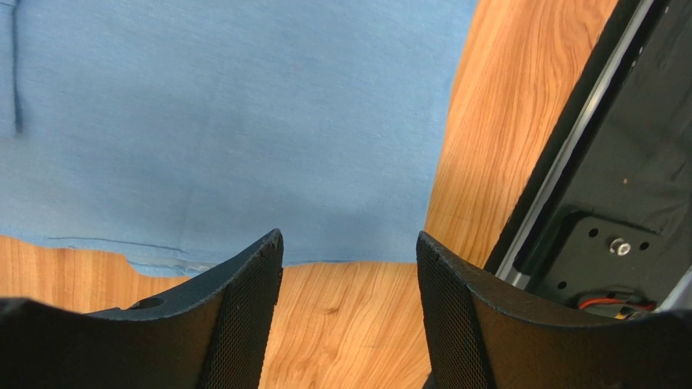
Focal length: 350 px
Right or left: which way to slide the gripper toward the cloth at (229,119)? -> Left
